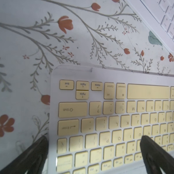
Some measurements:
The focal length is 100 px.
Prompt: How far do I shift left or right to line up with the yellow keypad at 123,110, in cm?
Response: right 3.1

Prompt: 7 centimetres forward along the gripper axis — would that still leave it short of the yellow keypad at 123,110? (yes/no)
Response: no

